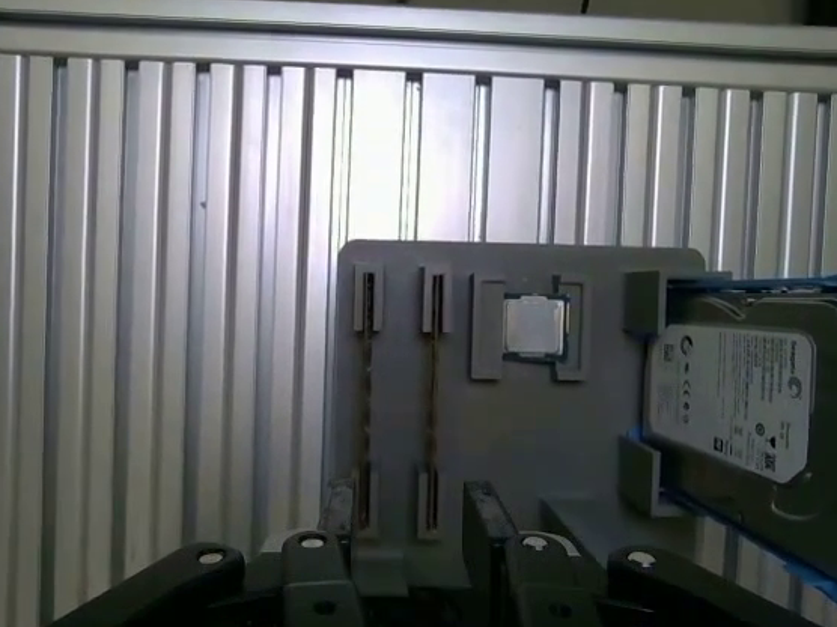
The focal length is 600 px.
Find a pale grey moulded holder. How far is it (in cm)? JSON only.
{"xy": [532, 444], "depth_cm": 33.2}
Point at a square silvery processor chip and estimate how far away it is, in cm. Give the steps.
Location: (535, 325)
Opposite edges: (535, 295), (535, 358)
Apparent span = 358 − 295 = 63 px
Physical span ≈ 3.4 cm
Distance = focal length × physical span ÷ apparent span = 600 × 3.4 ÷ 63 = 32.4 cm
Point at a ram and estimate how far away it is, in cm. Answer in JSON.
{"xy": [368, 399], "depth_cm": 32.8}
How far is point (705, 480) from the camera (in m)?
0.272
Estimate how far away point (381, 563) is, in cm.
33.2
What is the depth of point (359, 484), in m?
0.325
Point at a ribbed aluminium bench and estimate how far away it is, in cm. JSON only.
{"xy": [113, 322], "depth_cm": 33.2}
